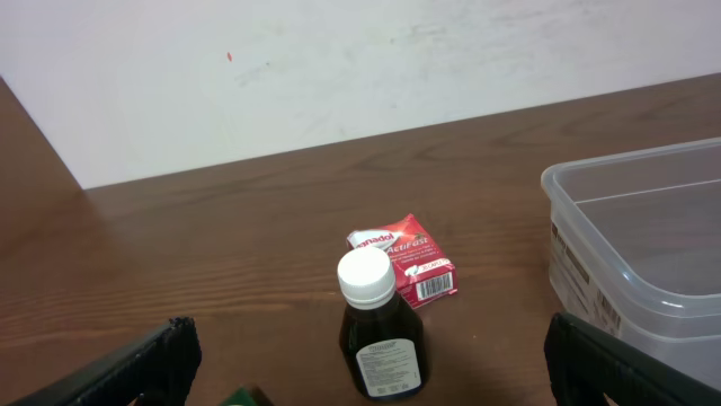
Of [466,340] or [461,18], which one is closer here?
[466,340]

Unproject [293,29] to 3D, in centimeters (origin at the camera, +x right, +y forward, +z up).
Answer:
(-10.0, 52.2, 24.9)

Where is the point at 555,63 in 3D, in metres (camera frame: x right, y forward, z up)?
(0.290, 0.546, 0.211)

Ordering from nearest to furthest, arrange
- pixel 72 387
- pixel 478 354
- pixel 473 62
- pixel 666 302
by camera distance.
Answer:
pixel 72 387
pixel 666 302
pixel 478 354
pixel 473 62

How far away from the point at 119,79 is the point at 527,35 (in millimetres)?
619

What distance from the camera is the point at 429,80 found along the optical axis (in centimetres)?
56.1

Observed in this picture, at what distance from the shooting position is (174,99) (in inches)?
22.82

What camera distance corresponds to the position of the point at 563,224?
23.0 centimetres

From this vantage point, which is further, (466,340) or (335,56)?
(335,56)

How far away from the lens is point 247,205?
0.504 metres

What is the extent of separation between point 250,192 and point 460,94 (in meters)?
0.354

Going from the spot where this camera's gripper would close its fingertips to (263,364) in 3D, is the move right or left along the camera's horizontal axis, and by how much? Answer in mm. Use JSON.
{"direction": "left", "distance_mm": 78}

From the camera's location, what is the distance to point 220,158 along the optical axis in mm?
638

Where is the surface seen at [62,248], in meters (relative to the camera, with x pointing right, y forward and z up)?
(-0.421, 0.507, -0.063)

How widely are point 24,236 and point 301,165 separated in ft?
1.451

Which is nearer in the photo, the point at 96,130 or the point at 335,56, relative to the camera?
the point at 335,56

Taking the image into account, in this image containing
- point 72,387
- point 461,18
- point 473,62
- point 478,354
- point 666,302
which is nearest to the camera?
point 72,387

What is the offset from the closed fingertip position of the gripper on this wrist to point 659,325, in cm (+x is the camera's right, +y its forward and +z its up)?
(13.9, 7.3, -2.3)

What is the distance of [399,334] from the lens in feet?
0.692

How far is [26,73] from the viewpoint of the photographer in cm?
56.0

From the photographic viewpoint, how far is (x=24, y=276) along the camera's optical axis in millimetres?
464

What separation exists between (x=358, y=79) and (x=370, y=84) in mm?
19

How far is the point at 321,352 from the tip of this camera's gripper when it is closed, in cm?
21.1

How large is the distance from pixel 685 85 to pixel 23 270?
97.9 centimetres

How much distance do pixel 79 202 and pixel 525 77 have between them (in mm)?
773

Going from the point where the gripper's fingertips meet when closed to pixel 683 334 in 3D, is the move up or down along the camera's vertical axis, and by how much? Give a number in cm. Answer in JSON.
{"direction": "down", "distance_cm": 2.6}

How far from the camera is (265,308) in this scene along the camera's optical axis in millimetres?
337
